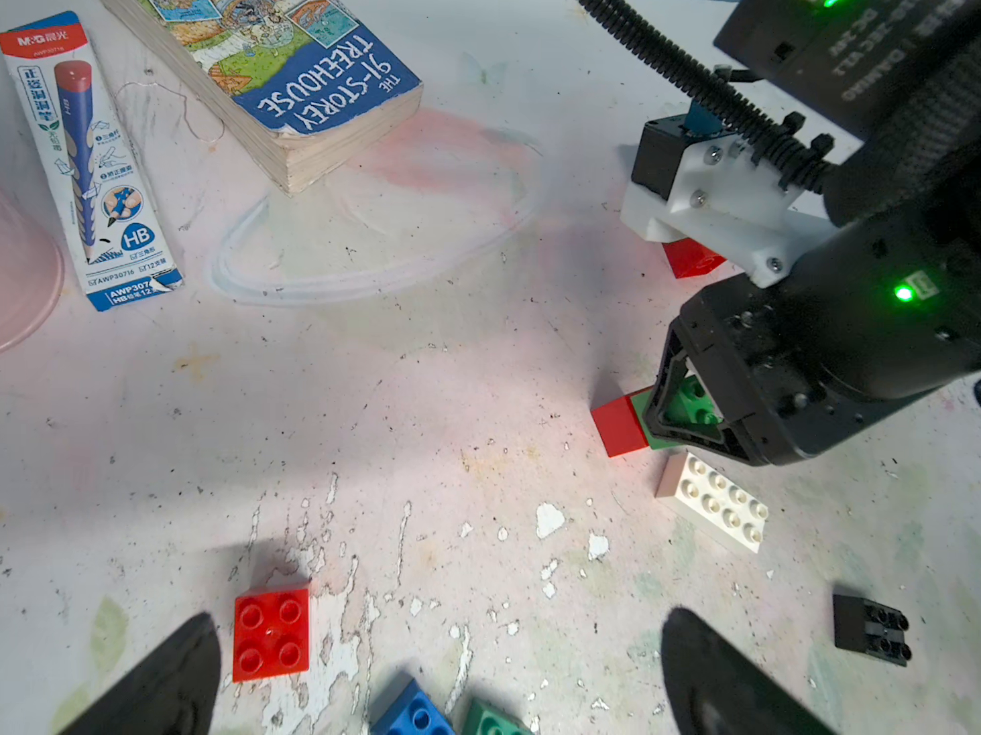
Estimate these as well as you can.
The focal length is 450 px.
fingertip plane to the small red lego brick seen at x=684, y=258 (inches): 11
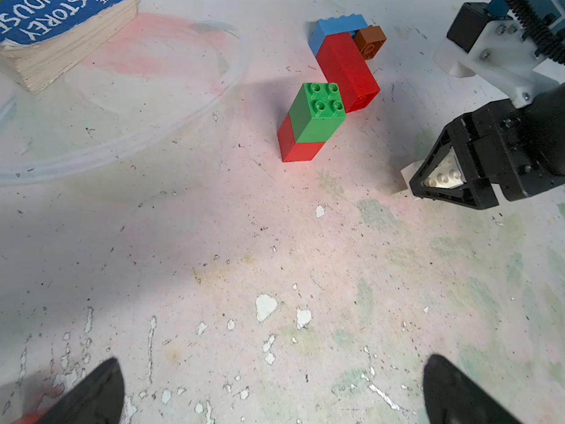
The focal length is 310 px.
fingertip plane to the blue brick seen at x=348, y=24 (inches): 13
